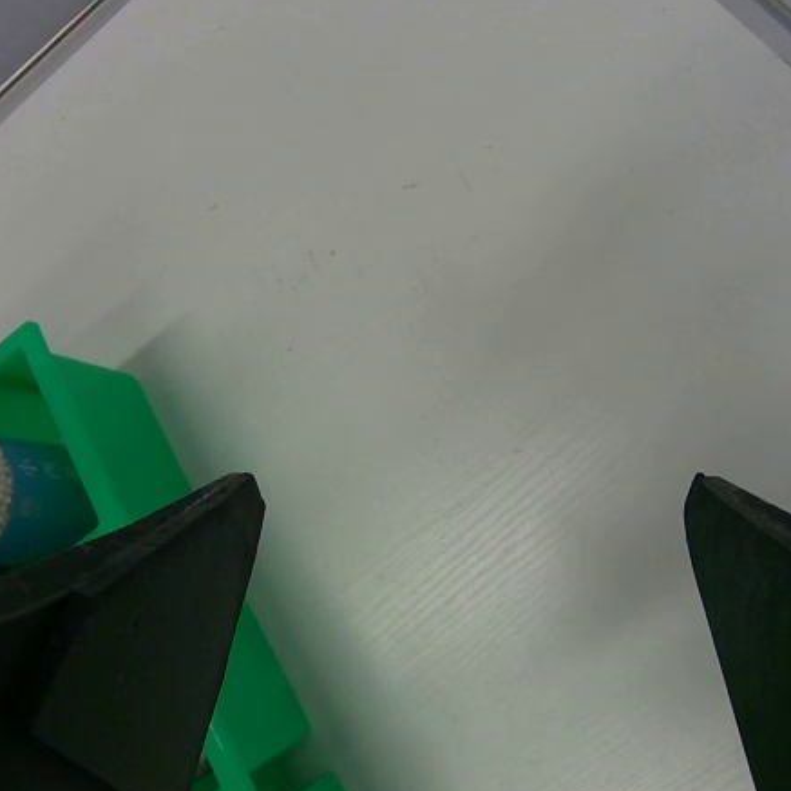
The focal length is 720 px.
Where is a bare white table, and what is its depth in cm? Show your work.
Position in the image: (493, 232)
Edges: (269, 636), (782, 62)
Apparent size = √((782 - 269)² + (636 - 62)²) = 770 px
Real size ≈ 38.6 cm
Distance from the camera = focal length · real size / apparent size = 720 · 38.6 / 770 = 36.1 cm
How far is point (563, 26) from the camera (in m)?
0.38
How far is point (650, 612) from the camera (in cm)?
32.0
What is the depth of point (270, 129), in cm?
41.8
